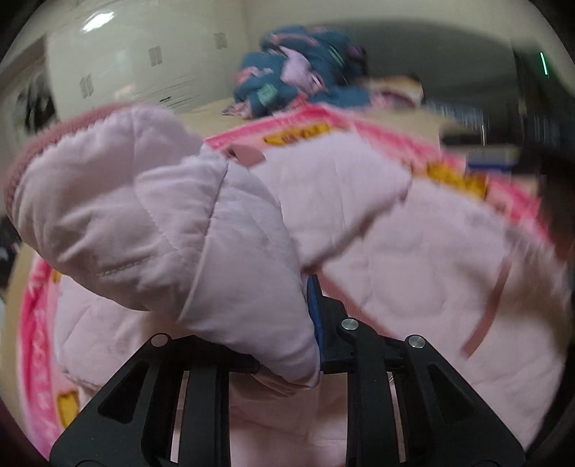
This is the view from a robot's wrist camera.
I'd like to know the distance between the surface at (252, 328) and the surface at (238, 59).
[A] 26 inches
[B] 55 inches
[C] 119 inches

[C] 119 inches

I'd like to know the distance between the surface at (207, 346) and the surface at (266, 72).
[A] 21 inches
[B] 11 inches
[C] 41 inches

[C] 41 inches

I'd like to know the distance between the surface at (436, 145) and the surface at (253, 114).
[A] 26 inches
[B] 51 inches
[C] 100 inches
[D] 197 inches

[A] 26 inches

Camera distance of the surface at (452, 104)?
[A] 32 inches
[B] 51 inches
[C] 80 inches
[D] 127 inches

[A] 32 inches

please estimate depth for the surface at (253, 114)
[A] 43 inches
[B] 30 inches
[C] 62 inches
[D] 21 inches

[B] 30 inches

